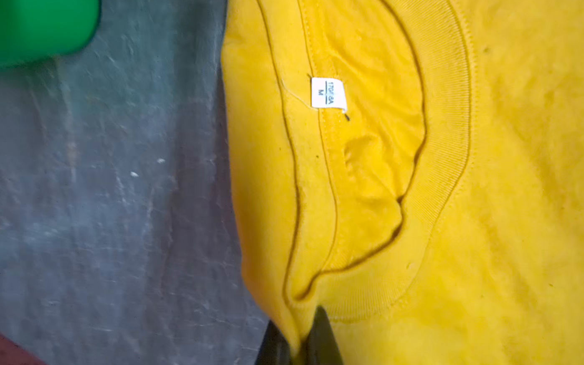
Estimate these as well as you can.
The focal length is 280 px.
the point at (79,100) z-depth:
9 inches
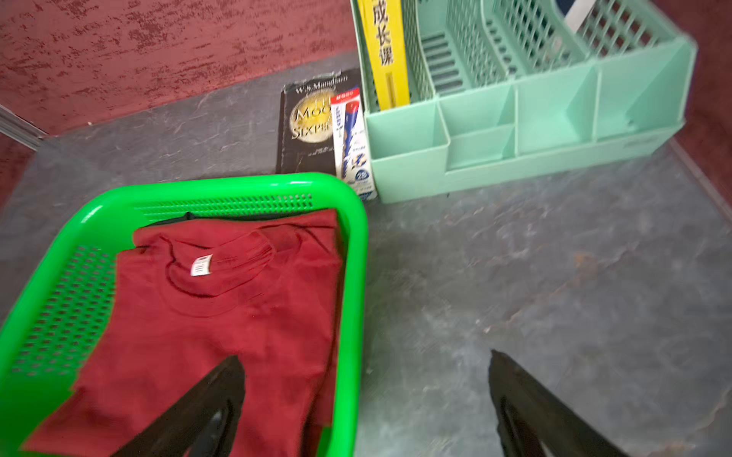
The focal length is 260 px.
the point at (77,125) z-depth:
24 inches
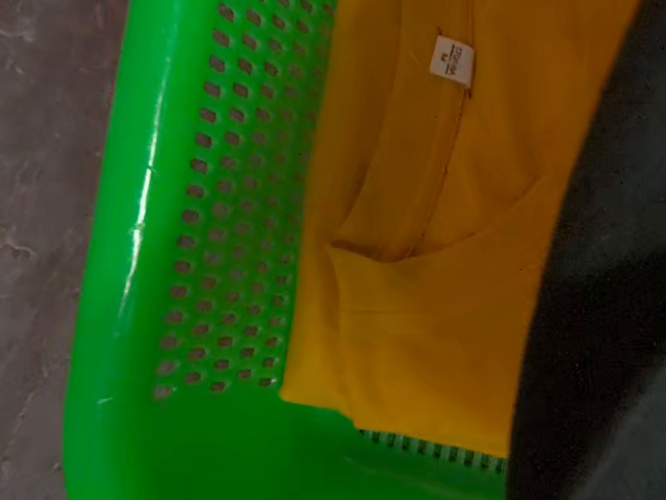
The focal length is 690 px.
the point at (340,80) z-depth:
11 inches
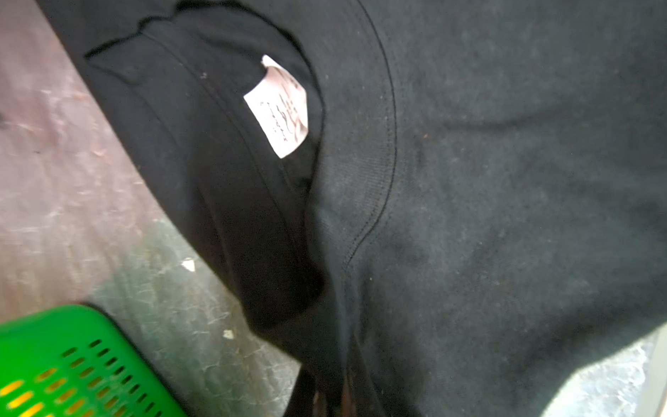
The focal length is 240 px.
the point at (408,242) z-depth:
4 inches
